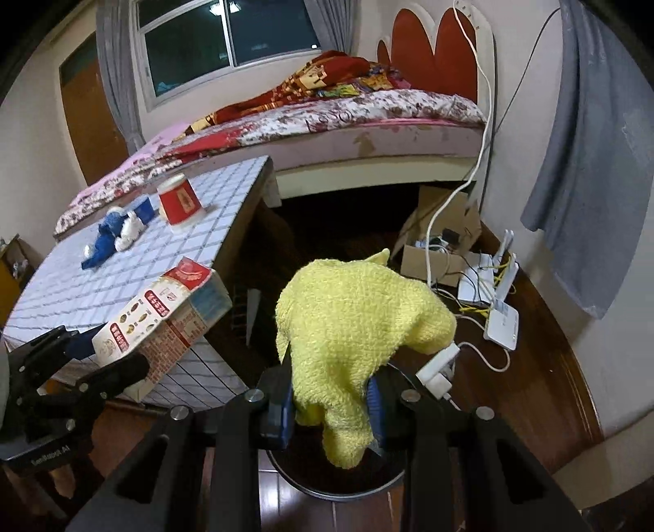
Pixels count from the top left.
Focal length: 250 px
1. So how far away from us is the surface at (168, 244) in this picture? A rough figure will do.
332 millimetres
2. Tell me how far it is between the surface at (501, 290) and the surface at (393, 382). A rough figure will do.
743 millimetres
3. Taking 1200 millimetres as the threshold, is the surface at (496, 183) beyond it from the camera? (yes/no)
No
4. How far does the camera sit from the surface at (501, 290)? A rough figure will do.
637 millimetres
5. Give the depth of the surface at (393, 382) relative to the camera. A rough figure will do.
87 millimetres
